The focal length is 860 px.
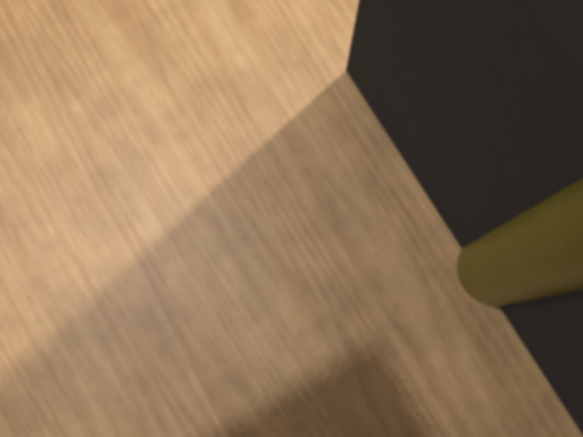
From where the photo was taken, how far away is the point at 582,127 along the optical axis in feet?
1.860

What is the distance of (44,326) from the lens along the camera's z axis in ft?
3.340

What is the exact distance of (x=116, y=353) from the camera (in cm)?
101.3

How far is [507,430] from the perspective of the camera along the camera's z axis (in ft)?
3.281

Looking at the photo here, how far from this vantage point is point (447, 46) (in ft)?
2.313

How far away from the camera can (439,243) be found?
3.387ft

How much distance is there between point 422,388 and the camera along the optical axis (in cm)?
100.7

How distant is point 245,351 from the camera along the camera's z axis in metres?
1.013

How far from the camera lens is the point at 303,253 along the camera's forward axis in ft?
3.382
